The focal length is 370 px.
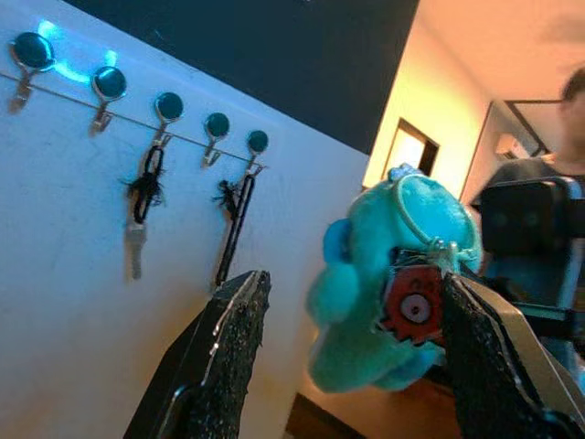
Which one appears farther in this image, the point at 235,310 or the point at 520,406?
the point at 235,310

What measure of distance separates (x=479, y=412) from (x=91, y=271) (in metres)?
0.250

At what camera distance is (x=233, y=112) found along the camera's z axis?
309 millimetres

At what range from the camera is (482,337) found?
0.084 meters

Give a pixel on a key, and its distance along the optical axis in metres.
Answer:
(135,248), 0.271 metres

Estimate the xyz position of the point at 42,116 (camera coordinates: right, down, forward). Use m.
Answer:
(-0.154, -0.061, 0.220)

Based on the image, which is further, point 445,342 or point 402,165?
point 402,165

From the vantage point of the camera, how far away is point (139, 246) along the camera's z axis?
0.893ft

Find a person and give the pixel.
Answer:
(574, 137)

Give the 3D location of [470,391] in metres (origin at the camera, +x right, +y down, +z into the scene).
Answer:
(0.041, 0.041, 0.088)

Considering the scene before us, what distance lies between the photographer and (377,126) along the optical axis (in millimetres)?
443

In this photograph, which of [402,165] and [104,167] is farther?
[104,167]

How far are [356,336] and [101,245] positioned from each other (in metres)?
0.194

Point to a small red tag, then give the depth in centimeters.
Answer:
[413,306], 13.5 centimeters

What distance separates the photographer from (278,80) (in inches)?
13.16

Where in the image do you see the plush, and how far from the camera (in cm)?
[384,275], 14.4 cm

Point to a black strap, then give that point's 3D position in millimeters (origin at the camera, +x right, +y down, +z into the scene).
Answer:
[233, 228], at (-56, 9, 320)

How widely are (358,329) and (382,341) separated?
0.011 m

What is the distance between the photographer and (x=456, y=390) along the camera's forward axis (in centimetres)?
9.6

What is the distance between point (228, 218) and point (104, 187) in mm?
104

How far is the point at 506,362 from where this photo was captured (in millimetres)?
74

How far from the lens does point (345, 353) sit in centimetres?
15.2
